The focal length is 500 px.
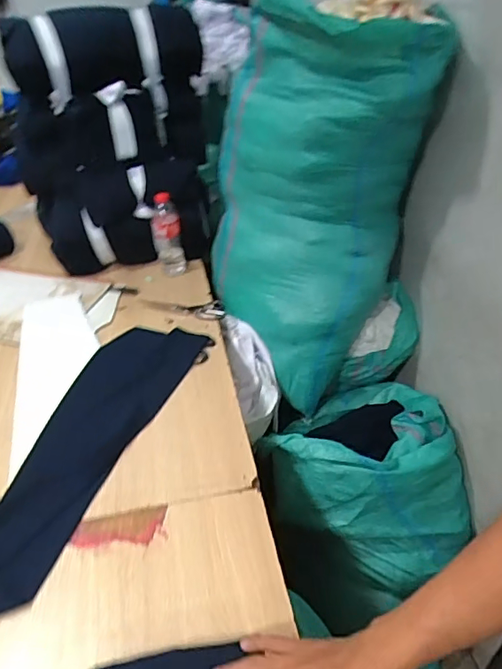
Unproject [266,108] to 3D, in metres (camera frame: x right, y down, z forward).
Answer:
(0.034, -0.477, 1.031)

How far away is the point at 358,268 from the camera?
47.03 inches

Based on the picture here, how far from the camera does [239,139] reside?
112.2 centimetres

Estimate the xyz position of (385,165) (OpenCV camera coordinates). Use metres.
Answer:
(0.294, -0.370, 1.073)

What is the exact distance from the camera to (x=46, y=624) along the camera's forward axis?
0.63 metres

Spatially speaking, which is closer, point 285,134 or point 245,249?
point 285,134

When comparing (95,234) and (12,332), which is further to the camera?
(95,234)

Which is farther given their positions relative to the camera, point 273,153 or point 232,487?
point 273,153

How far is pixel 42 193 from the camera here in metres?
1.38

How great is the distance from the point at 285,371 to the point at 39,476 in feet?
1.99

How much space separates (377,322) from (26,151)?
3.430ft

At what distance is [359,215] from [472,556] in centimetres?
84.5

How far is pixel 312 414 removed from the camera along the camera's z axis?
1.30 metres

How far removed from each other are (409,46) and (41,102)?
100.7 centimetres

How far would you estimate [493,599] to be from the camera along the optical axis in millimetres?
428

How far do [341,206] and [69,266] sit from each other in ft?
2.42

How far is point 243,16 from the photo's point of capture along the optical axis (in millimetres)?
1976

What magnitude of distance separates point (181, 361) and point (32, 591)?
48.9cm

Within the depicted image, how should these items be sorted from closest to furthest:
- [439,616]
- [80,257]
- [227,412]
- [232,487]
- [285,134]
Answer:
[439,616], [232,487], [227,412], [285,134], [80,257]

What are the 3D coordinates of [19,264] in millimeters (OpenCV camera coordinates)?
(-663, -202, 1411)

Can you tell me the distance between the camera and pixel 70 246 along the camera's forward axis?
1.29 metres

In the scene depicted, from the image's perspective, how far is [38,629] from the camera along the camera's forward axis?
2.043 ft

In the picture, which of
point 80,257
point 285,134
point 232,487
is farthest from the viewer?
point 80,257
